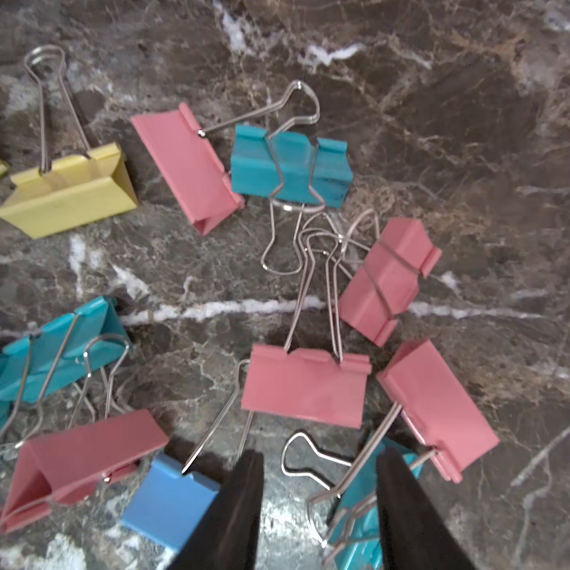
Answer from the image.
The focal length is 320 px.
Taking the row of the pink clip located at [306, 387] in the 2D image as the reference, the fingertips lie below it.
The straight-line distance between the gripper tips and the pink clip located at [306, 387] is 4 centimetres.
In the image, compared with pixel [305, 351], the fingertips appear lower.
